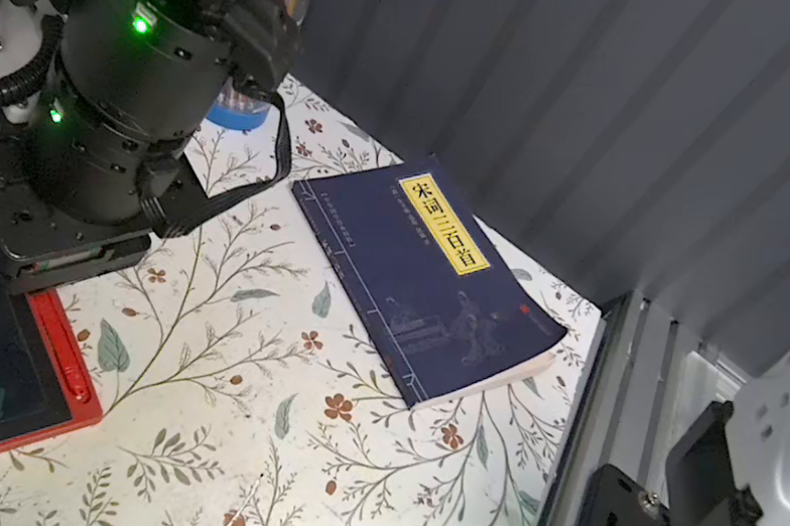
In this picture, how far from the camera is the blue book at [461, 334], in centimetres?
46.1 cm

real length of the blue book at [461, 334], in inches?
7.3 in

